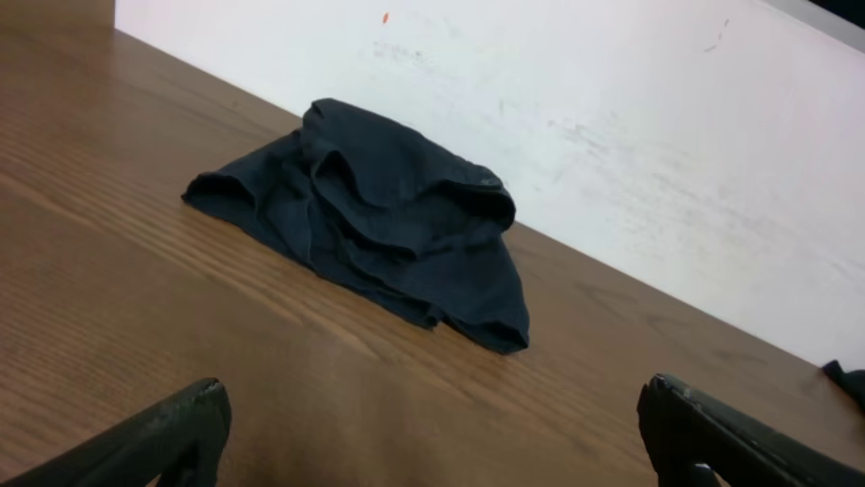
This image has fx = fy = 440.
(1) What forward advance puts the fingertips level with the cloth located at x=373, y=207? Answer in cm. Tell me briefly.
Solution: Around 30.6cm to go.
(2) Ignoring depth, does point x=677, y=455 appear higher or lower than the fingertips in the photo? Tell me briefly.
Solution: In the photo, point x=677, y=455 appears lower than the fingertips.
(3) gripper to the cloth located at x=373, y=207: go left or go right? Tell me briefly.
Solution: I'm going with left.
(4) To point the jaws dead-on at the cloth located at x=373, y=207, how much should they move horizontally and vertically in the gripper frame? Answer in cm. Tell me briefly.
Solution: Go 5.7cm left and 7.5cm down.
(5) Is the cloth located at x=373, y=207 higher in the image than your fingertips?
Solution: Yes.
